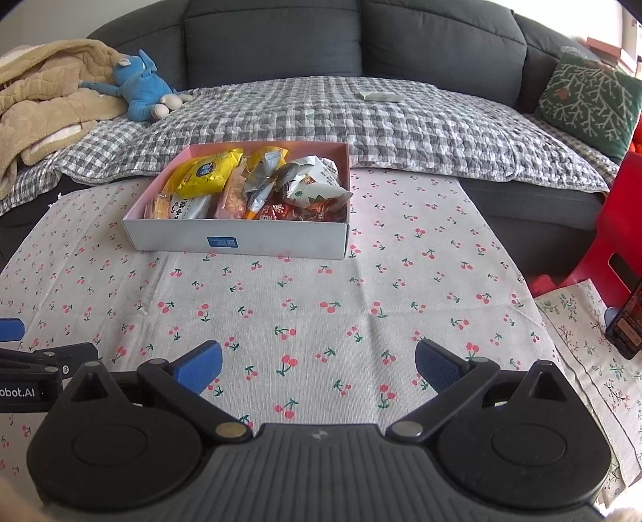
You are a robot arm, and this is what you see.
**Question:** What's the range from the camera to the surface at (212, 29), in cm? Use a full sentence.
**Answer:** In camera coordinates, the surface at (212, 29) has a depth of 66.7 cm.

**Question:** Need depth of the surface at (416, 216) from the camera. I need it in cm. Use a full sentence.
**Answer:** The scene depth at the surface at (416, 216) is 35.6 cm.

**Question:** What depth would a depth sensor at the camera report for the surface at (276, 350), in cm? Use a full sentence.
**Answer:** The range from the camera to the surface at (276, 350) is 22.8 cm.

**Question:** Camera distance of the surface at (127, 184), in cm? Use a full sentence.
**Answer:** The photo places the surface at (127, 184) at a depth of 44.6 cm.

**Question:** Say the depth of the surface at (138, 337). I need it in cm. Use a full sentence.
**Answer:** The surface at (138, 337) sits 23.1 cm from the camera.

